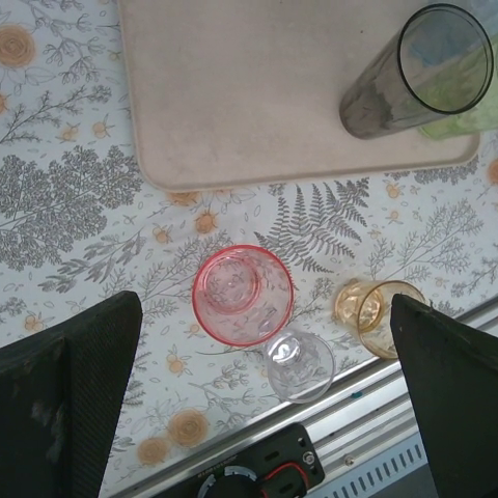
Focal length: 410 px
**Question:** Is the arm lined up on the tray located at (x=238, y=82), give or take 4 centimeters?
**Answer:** nope

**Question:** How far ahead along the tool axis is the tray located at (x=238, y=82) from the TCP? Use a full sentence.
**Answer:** The forward offset of the tray located at (x=238, y=82) from the gripper's fingertips along the gripper's pointing direction is 31.5 centimeters.

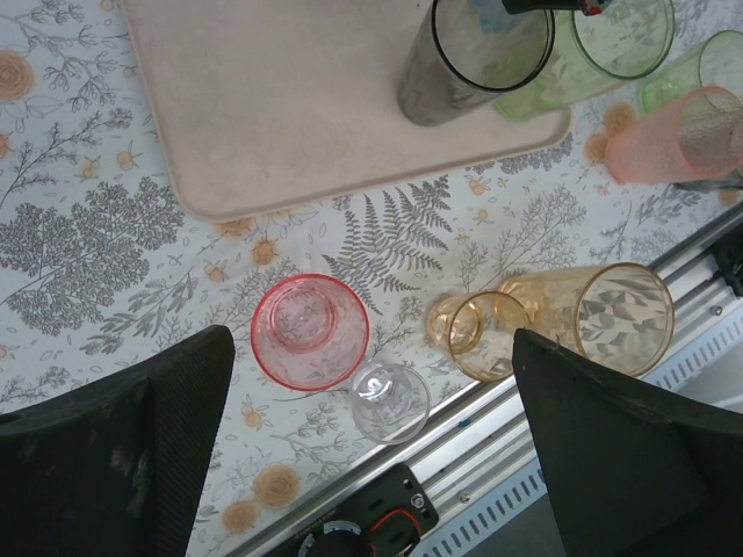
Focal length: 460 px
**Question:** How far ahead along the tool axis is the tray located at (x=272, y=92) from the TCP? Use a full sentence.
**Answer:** The forward offset of the tray located at (x=272, y=92) from the gripper's fingertips along the gripper's pointing direction is 29.5 centimeters.

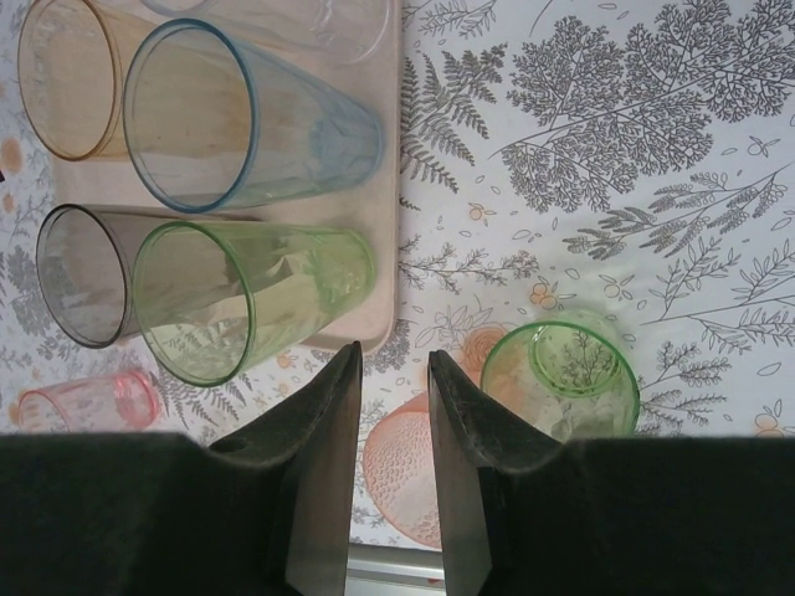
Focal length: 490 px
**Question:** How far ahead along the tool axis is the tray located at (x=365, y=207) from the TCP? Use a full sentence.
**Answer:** The forward offset of the tray located at (x=365, y=207) from the gripper's fingertips along the gripper's pointing direction is 18.6 centimeters.

